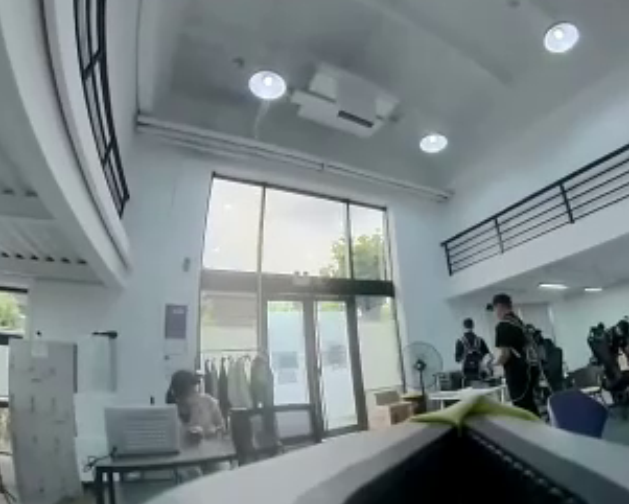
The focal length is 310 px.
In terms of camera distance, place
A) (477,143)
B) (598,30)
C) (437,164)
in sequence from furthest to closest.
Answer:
1. (437,164)
2. (477,143)
3. (598,30)

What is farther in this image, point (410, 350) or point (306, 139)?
point (306, 139)

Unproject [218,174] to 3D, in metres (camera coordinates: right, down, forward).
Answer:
(-1.616, -1.246, 5.466)

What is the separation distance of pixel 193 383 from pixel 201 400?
148 millimetres

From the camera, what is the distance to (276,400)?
462.7cm

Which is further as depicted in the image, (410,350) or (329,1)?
(410,350)

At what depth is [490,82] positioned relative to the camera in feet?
14.718

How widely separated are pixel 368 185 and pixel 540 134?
11.436 feet

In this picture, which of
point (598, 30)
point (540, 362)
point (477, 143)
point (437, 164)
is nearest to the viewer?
point (540, 362)

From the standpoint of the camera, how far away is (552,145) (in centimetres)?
404.1

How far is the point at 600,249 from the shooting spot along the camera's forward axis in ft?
10.571

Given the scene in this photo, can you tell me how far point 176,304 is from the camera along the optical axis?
4.507m

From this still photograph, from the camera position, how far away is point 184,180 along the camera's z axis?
16.807 feet

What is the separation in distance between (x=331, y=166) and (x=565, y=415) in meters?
5.207

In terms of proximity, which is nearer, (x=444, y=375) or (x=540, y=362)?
(x=540, y=362)

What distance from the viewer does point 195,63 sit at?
4783 millimetres

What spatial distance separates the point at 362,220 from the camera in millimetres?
6285

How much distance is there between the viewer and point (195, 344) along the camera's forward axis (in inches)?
173.23

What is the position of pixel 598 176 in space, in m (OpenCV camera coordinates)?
(3.938, -1.185, 3.205)

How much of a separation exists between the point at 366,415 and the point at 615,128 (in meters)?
6.068

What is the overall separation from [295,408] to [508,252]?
14.761 feet

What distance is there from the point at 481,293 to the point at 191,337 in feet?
17.582

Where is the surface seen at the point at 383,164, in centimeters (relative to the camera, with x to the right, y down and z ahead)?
(133.3, -182.7, 634.4)
